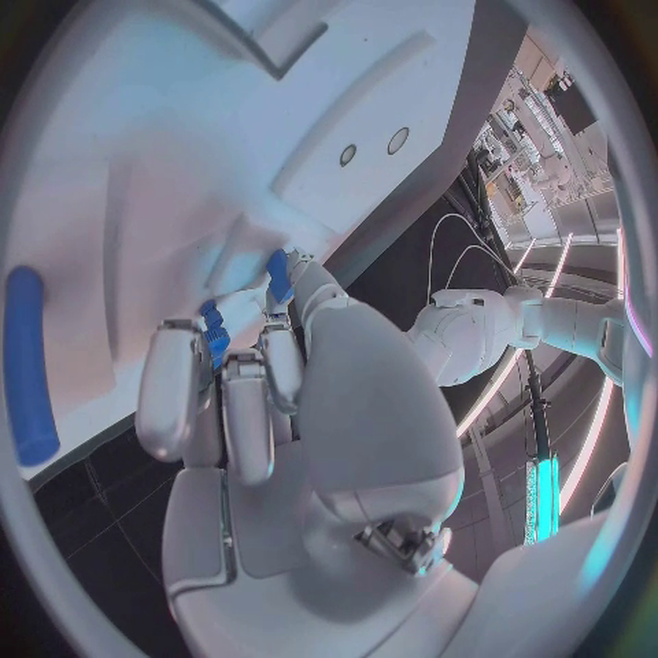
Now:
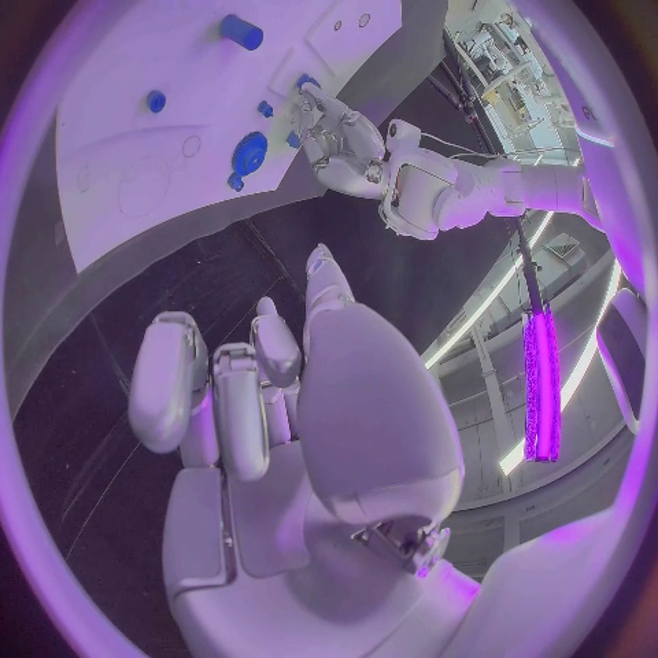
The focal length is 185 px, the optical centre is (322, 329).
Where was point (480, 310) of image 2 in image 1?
[477, 411]
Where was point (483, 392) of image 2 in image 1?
[479, 492]
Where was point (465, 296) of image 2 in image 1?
[464, 412]
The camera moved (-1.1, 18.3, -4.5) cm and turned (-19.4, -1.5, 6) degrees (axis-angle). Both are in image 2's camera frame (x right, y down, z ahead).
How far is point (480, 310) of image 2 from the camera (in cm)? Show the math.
Match in image 1: (477, 411)
Lens distortion: too large to triangulate
Depth ~ 175.7 cm
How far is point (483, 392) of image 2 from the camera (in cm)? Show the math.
Match in image 1: (479, 492)
Lens distortion: too large to triangulate
Depth ~ 196.1 cm
